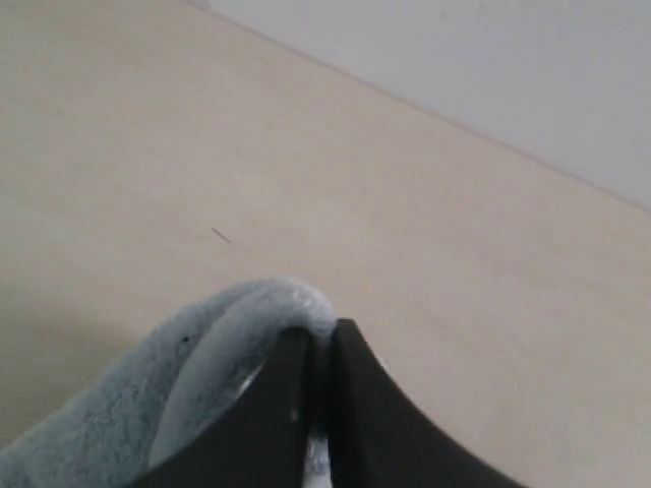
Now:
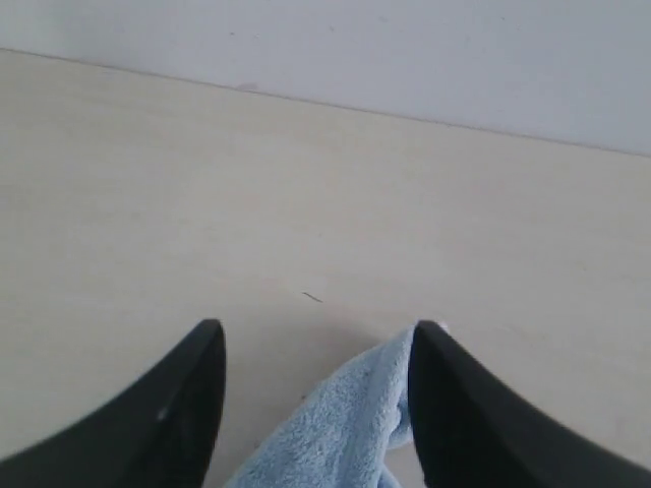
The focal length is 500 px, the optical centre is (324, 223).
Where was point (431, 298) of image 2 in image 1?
[356, 265]
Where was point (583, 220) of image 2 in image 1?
[513, 220]
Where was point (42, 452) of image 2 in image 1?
on the gripper
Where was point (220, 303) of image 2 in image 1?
[119, 220]
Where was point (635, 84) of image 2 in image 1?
[594, 99]
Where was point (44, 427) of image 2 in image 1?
out of view
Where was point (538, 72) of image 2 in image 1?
[509, 61]
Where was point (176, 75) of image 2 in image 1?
out of view
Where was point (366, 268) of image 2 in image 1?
[295, 219]
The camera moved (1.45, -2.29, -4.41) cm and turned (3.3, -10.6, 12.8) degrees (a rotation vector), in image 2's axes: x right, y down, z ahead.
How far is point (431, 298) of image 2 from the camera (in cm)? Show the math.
Same point in image 1: (356, 265)
Lens distortion: small
Without the rotation = (356, 265) rotated by (-3.3, 10.6, -12.8) degrees = (463, 277)
Shift in x = 463 - 431 = 32 px
Pixels from centre = 463 - 324 = 139 px
Depth = (focal length · move right - pixels from centre · move ahead) / shift = (500 · 1.45 - 139 · (-4.41)) / 32 = (725 - (-612.99)) / 32 = 1337.99 / 32 = 41.8 cm
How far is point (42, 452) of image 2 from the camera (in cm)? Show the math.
Same point in image 1: it moves with the camera, so can't triangulate
Depth by eye ≈ 6.5 cm
